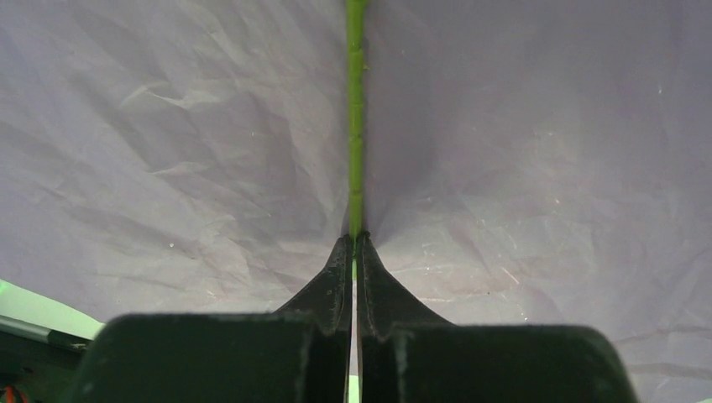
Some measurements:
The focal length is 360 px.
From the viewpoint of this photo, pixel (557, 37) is 10.1 centimetres away.
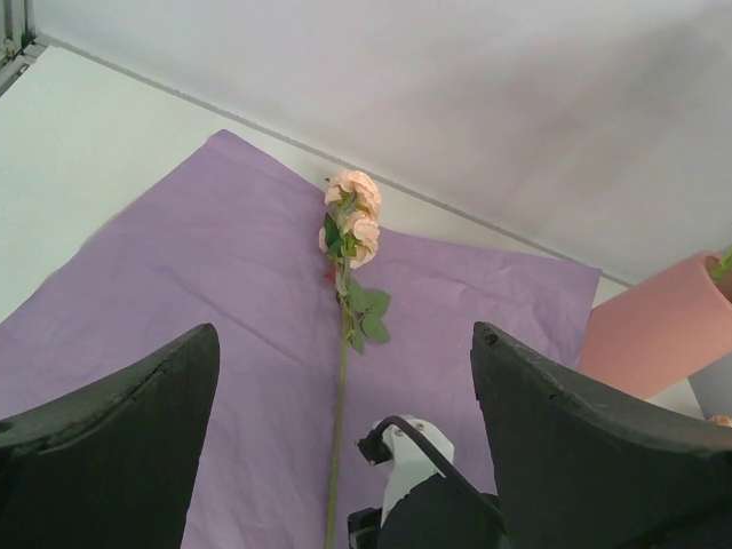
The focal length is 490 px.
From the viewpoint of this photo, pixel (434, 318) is 64.7 centimetres away.
